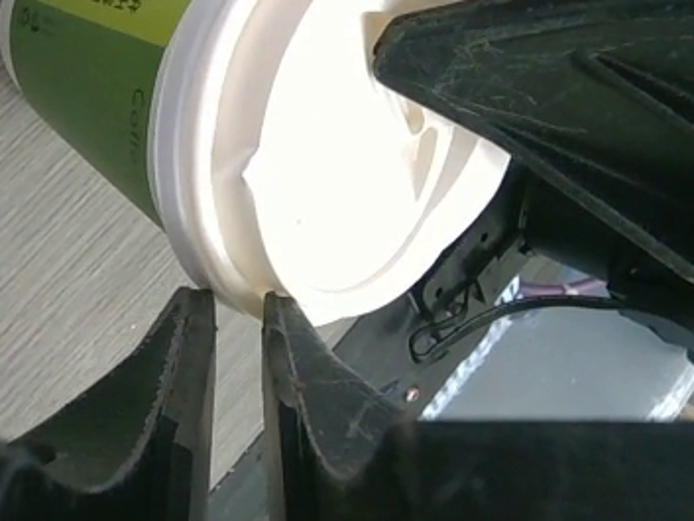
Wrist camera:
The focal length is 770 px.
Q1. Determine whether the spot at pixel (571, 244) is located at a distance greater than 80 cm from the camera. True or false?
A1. false

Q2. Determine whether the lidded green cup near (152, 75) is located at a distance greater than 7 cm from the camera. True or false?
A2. true

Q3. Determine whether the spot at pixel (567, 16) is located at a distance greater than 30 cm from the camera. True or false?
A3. false

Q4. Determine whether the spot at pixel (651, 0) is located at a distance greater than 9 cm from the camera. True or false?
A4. true

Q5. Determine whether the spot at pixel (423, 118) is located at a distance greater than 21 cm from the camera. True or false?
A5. false

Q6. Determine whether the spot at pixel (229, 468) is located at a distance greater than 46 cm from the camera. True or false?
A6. false

